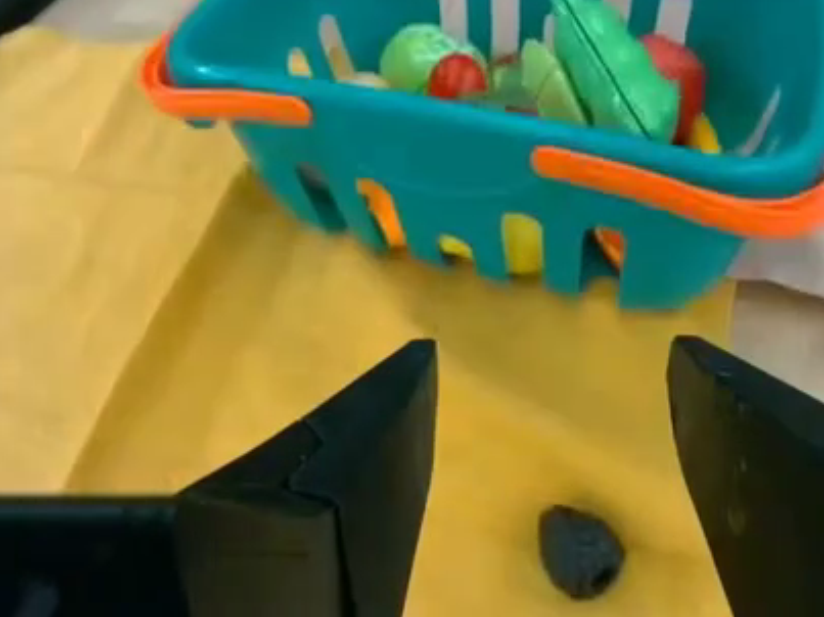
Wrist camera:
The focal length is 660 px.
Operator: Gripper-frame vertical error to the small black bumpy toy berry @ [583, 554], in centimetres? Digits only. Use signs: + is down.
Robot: 9.2
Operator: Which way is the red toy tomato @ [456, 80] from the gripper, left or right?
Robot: left
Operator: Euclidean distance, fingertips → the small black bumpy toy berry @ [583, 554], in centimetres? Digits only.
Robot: 11.0
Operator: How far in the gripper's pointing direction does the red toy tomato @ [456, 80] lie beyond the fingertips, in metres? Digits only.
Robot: 0.190
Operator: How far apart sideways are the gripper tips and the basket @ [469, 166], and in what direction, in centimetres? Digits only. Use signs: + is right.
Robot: -1.3
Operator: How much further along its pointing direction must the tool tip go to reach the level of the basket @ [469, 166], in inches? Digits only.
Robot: 3.7
